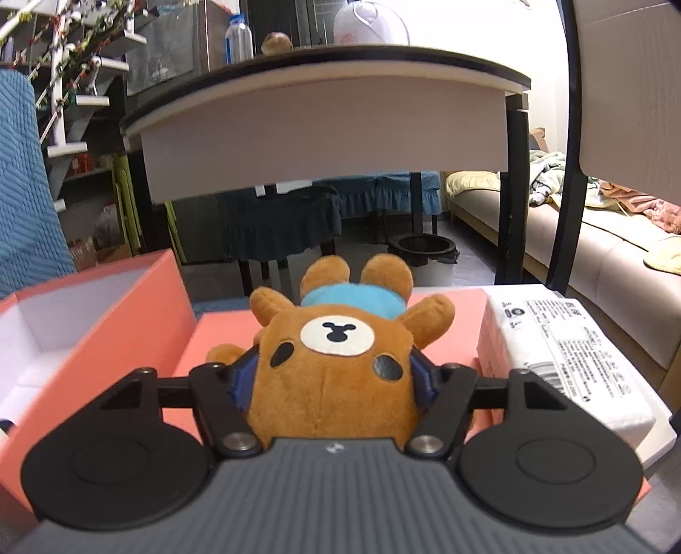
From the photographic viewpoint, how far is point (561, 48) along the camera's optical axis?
1.376 metres

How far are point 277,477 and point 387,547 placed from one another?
2.2 cm

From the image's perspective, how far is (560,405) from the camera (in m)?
0.064

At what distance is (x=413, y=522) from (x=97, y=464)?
56 mm

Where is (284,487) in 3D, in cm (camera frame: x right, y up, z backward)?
(-0.8, -3.5, -4.4)

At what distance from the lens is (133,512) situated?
32mm

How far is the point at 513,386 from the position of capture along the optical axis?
74 mm

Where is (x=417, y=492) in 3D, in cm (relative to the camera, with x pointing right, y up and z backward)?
(1.4, -3.5, -4.2)

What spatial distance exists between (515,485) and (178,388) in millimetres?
86

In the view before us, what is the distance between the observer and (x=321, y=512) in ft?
0.129

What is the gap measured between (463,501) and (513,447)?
1.7 centimetres

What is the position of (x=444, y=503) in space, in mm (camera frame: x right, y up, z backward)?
(18, -36, -39)

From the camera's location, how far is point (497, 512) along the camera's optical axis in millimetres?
35

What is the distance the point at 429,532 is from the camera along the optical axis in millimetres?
34

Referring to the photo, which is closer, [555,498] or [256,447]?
[555,498]

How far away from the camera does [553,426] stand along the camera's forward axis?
0.171 feet

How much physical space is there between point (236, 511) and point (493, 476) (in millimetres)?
43

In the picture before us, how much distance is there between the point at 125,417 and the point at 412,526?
2.44 inches

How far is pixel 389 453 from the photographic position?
0.173 feet

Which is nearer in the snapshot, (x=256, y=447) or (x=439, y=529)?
(x=439, y=529)
